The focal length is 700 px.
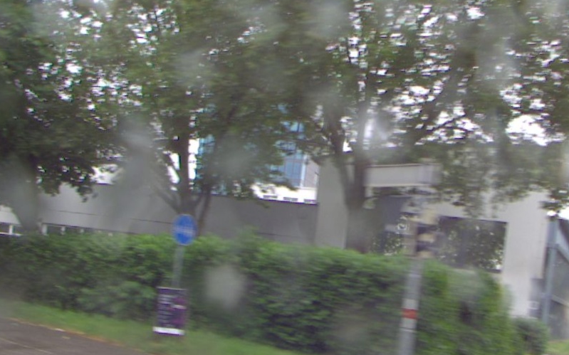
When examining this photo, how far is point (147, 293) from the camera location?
17.6m

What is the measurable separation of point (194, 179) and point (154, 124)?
11.0 metres

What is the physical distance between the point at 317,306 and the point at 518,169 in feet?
31.5

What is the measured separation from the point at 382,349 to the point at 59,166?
64.1 ft

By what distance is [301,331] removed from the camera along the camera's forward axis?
15057 mm

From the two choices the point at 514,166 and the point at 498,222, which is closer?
the point at 514,166

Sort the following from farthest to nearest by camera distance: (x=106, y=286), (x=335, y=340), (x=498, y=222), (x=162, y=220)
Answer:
(x=162, y=220) > (x=498, y=222) > (x=106, y=286) > (x=335, y=340)

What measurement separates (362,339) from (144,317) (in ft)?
20.7

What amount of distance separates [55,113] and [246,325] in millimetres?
14472

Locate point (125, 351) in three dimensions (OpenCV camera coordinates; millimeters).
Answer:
(-2973, 3126, 12906)

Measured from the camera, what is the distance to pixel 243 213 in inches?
1490

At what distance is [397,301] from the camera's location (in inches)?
553

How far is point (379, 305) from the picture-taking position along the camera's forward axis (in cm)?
1435

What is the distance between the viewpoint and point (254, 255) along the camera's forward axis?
16.3m

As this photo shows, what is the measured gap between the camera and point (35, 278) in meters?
21.2

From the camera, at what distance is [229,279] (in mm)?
16401

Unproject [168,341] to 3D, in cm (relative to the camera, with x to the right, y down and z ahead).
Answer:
(-226, 305, 1344)

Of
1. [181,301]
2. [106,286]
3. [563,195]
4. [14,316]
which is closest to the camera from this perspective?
[181,301]

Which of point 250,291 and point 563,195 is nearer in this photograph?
point 250,291

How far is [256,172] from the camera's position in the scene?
28602 mm

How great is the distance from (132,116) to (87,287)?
15.8ft

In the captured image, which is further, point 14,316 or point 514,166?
point 514,166

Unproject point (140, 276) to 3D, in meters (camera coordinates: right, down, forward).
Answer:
(-3.69, 2.43, 17.96)
